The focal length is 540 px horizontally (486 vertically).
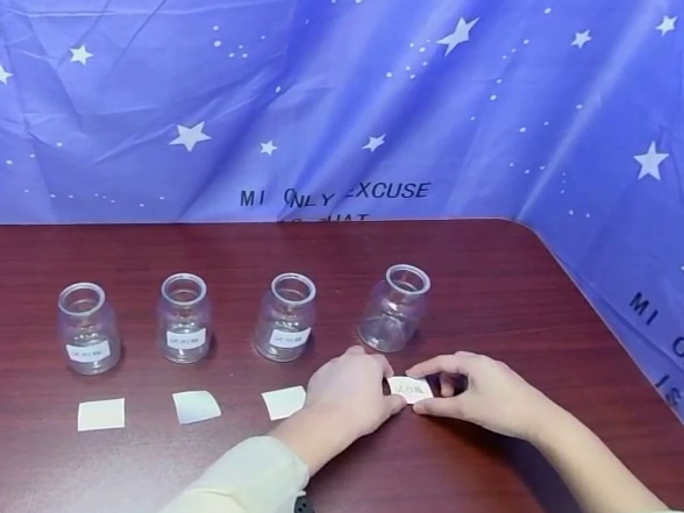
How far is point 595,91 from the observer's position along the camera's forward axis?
27.00 inches

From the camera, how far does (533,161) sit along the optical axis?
75.5cm

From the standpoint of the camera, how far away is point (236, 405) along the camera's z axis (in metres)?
0.530

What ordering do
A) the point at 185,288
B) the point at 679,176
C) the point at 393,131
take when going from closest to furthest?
the point at 185,288 → the point at 679,176 → the point at 393,131

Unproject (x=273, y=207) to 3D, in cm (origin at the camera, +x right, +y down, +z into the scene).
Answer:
(-9.1, -7.1, 72.1)

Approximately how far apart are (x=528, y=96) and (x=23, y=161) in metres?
0.586

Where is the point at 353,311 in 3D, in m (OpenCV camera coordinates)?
(0.010, 0.071, 0.661)

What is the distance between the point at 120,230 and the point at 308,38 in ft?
1.197

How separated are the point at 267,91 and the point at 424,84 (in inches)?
6.77

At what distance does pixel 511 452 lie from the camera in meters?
0.555

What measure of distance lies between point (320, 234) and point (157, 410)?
0.346 metres

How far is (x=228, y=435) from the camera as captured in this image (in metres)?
0.505

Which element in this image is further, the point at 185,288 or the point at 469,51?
the point at 469,51

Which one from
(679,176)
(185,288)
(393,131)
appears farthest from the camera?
(393,131)

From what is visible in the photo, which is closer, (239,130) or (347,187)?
(239,130)

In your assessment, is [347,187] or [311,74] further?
[347,187]

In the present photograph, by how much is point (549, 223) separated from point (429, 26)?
1.177 feet

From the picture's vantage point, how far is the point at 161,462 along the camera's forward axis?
471 mm

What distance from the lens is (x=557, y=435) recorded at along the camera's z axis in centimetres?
48.2

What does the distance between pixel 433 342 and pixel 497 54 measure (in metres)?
0.352

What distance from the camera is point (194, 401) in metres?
0.506

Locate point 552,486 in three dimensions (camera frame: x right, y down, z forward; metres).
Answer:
(0.173, 0.216, 0.537)

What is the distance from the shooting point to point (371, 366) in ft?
1.682
